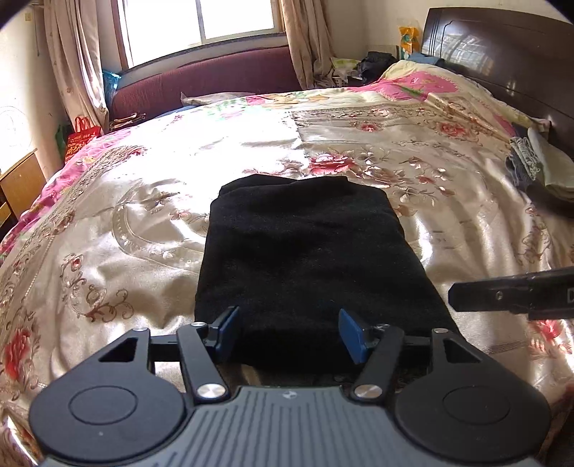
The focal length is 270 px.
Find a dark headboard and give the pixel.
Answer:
(503, 54)

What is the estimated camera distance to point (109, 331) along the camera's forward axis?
23.0cm

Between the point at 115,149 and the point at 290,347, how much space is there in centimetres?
96.5

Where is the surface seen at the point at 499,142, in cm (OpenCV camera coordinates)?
(60.8, -31.5, 54.8)

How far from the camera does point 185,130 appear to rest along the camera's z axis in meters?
0.78

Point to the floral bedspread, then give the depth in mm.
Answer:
(144, 201), 412 mm

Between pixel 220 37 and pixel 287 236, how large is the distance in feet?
8.07

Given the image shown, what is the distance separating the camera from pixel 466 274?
246 millimetres

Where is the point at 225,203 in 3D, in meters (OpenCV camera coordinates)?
(-0.065, -0.048, 0.266)

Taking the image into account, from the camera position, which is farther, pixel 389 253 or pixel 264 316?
pixel 389 253

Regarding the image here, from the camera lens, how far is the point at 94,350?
0.21 m

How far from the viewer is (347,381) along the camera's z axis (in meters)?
0.17

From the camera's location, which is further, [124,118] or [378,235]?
[124,118]

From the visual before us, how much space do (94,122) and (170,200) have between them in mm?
2051

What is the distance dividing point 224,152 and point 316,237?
0.43m

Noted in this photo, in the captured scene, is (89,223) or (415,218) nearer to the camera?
(415,218)

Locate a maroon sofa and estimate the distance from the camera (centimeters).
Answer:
(208, 78), 173.5 centimeters

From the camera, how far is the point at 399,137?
0.60 m

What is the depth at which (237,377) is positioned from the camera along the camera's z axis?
0.616ft

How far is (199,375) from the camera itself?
0.07 m

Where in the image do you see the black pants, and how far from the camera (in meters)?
(305,258), 0.215 meters
